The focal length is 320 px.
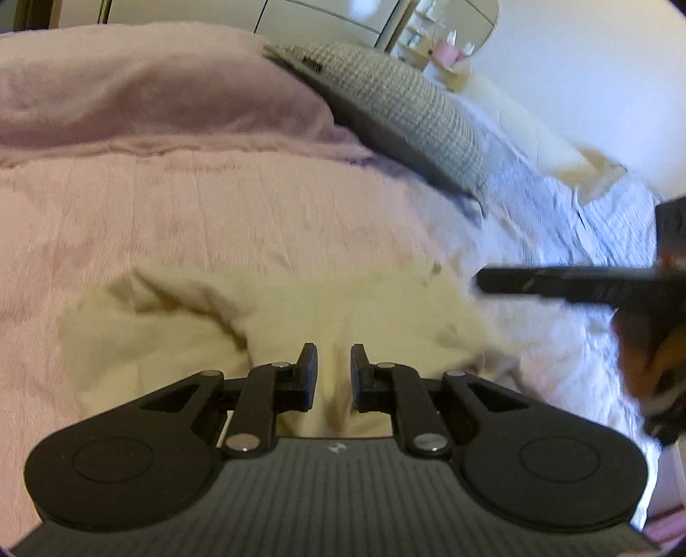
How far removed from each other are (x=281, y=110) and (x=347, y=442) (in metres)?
0.41

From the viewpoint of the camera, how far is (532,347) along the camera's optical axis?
0.31 m

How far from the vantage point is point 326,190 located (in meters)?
0.35

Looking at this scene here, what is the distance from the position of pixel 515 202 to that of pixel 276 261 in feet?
2.01

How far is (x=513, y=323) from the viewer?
322mm

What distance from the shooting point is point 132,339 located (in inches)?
6.56

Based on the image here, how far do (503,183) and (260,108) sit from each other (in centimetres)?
58.8

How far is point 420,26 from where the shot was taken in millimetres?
1390

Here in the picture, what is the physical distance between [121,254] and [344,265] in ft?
0.63

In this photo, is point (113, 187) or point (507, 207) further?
point (507, 207)

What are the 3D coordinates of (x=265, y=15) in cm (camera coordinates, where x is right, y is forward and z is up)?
(-41.9, 126.1, 145.0)

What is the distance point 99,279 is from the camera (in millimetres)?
186

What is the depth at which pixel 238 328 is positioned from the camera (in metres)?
0.20

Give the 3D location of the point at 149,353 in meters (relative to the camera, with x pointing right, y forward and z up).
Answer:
(-0.118, 0.169, -0.044)

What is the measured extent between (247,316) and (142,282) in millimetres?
77

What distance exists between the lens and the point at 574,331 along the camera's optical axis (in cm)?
37.4

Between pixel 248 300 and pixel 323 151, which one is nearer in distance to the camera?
pixel 248 300

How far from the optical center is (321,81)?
15.32 inches

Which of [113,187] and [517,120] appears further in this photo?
[517,120]

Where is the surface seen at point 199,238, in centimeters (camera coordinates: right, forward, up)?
(-11.7, 24.3, 3.6)

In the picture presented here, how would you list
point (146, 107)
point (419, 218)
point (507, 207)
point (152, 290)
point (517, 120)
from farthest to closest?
point (517, 120), point (507, 207), point (419, 218), point (146, 107), point (152, 290)

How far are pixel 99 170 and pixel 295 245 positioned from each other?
0.725 ft

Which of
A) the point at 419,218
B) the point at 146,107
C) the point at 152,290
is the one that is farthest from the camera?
the point at 419,218
